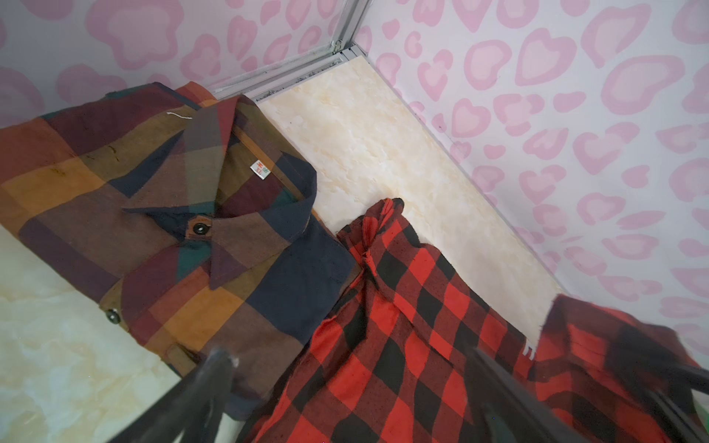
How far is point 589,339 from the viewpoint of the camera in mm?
186

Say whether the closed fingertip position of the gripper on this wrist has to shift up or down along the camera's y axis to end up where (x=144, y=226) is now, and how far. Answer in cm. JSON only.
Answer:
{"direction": "up", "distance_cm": 4.8}

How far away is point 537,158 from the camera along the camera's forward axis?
0.45 metres

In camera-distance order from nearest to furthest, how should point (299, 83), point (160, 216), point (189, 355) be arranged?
1. point (189, 355)
2. point (160, 216)
3. point (299, 83)

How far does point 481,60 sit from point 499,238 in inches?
11.95

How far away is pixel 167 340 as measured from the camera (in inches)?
7.53

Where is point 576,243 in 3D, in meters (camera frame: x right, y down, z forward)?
(0.461, 0.040, 0.493)

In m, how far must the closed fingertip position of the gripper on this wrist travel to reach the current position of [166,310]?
0.17

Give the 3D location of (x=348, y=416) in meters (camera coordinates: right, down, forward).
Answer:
(0.004, 0.183, 0.249)

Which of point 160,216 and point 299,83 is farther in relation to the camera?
point 299,83

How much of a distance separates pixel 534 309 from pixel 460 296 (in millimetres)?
207

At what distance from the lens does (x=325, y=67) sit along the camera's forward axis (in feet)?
1.51

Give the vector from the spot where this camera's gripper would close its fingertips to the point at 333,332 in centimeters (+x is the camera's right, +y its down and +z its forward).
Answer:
(-1.1, 5.8, 16.8)

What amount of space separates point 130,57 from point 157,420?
352mm

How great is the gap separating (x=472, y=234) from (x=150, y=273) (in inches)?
18.41

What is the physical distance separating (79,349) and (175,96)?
23.7 centimetres

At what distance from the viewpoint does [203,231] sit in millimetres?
230

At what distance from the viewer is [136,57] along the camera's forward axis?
0.27 meters

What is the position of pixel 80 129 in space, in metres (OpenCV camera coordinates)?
(-0.235, -0.077, 0.220)

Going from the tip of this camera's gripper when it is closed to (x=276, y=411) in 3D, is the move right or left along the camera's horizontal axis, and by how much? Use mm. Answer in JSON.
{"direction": "left", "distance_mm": 57}

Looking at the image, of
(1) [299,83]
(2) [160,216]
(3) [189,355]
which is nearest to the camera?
(3) [189,355]

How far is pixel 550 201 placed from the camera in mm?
478

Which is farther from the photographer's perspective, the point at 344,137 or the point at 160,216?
the point at 344,137

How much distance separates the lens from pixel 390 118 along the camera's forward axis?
468 millimetres

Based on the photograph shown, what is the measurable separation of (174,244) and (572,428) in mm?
338

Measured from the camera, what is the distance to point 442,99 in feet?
1.61

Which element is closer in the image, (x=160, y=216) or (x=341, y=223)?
(x=160, y=216)
